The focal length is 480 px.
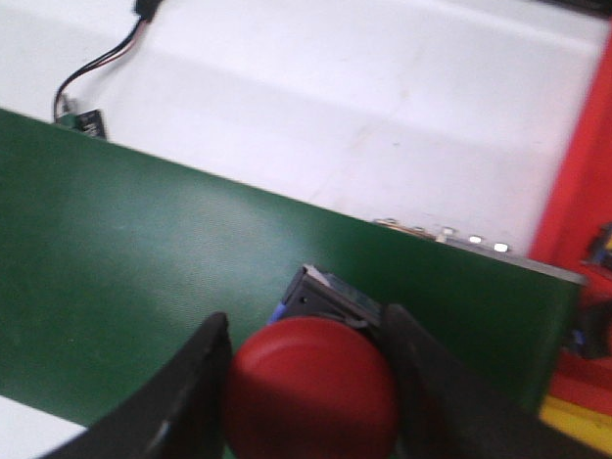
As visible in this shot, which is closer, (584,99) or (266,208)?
(266,208)

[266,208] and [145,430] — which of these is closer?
[145,430]

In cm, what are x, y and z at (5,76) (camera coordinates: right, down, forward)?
(-21.7, -11.1, 34.6)

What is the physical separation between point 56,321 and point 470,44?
12.06 inches

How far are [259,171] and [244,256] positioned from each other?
0.295 ft

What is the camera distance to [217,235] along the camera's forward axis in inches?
10.11

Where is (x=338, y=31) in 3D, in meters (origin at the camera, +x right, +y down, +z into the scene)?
(0.022, -0.137, 0.332)

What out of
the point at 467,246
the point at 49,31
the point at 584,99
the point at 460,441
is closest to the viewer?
the point at 460,441

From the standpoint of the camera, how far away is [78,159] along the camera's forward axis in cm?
26.5

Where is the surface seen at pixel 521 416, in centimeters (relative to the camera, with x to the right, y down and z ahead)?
(3.1, 2.7, 7.1)

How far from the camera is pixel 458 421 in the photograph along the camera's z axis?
0.227 ft

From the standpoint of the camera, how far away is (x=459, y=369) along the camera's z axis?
85 mm

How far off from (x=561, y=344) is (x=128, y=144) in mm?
290

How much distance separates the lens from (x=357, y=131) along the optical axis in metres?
0.324

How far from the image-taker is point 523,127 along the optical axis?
0.315 metres

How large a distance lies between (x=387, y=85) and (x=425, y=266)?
14.2cm

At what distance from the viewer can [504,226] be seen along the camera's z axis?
0.311 metres

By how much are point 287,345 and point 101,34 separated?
331 millimetres

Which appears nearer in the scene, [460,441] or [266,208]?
[460,441]

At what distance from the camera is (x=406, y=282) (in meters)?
0.248

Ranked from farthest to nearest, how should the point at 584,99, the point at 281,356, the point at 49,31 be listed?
the point at 49,31
the point at 584,99
the point at 281,356

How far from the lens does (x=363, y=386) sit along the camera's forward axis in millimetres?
93

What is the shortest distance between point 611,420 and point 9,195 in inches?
14.50
